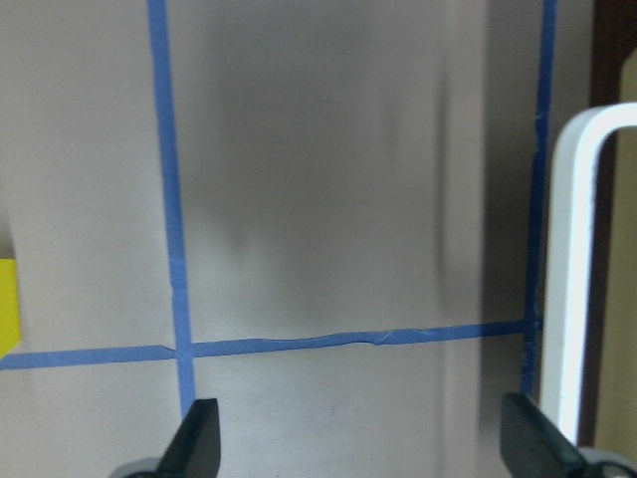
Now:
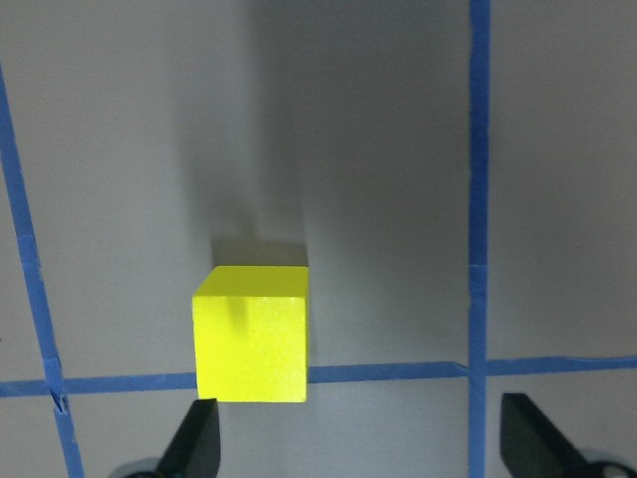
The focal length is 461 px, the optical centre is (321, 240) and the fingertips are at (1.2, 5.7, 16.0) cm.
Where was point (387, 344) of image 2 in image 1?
[94, 331]
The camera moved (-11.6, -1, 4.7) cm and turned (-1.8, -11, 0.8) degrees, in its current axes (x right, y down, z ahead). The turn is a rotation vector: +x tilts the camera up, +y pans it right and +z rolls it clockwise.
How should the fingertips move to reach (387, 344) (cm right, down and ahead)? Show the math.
In image 1: (94, 331)
Lens distortion: small
Without the rotation = (94, 331) rotated by (1.8, 11, -0.8) degrees = (198, 313)
Parallax in x = 198 − 387 = -189 px
Pixels from centre = 198 − 321 = -123 px
Depth = (focal length × move right − pixels from centre × move ahead) / parallax = (461 × (-11.6) − (-123) × 4.7) / (-189) = (-5347.6 − (-578.1)) / (-189) = -4769.5 / (-189) = 25.2 cm
Right of the camera = (x − centre x) × depth / focal length = (387 − 321) × 25.2 / 461 = 3.6 cm
Down from the camera = (y − centre y) × depth / focal length = (344 − 240) × 25.2 / 461 = 5.7 cm
Offset = (right, down, depth) − fingertips = (3.6, 5.7, 25.2) − (1.2, 5.7, 16.0) = (2.4, 0.0, 9.2) cm
Would closing now pinch that exact spot? no
